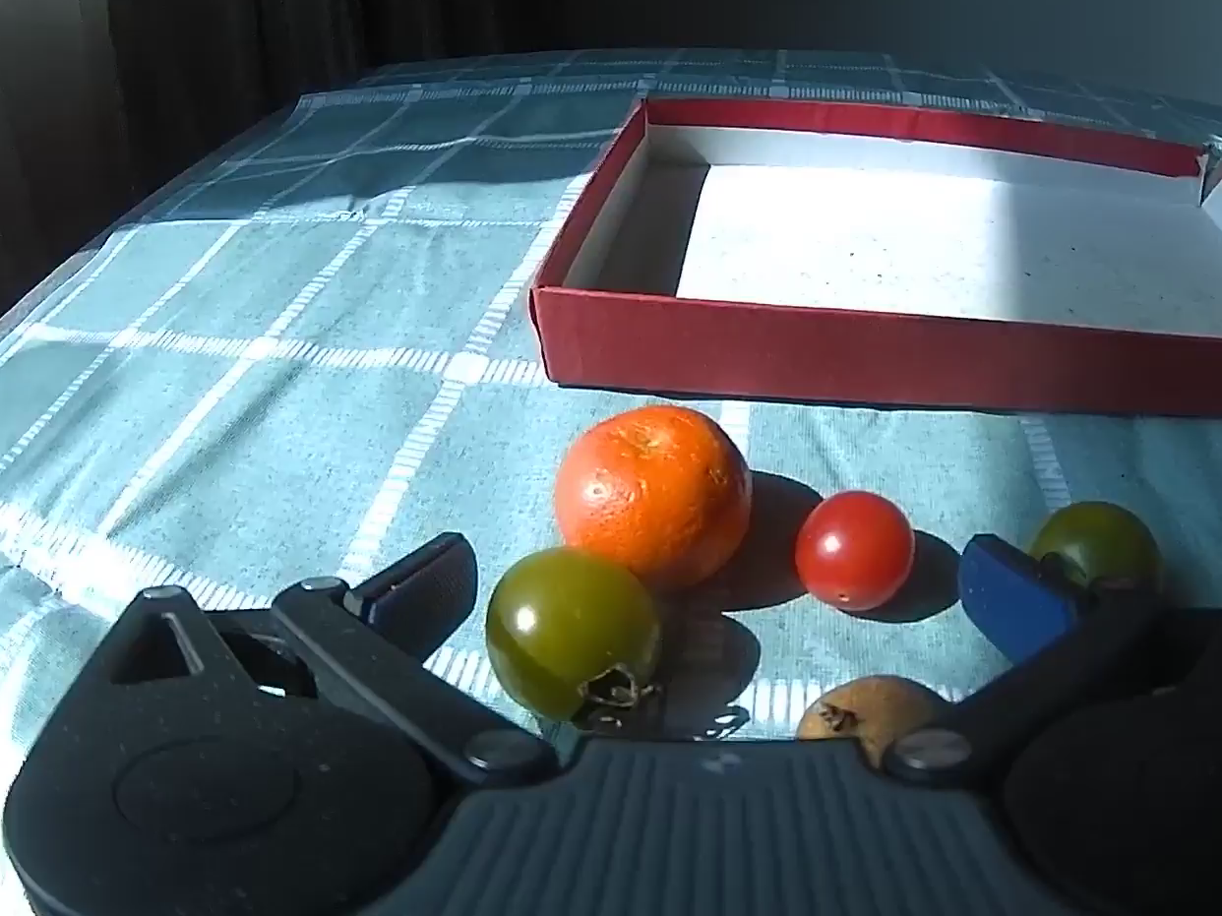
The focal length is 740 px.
### Width across the red cherry tomato seen at <857, 538>, please. Give it in millimetres. No need to be exact. Say it as you would aloud.
Twenty-five millimetres.

### From this vantage point, how far off is the red cherry tomato seen at <857, 538> (millimetres)? No need to be exact. Say it as you would aloud.
One hundred fifty millimetres.

### Which of the green tomato seen at <573, 632> and the shallow red box seen at <742, 245> is at the greater distance from the camera?
The shallow red box.

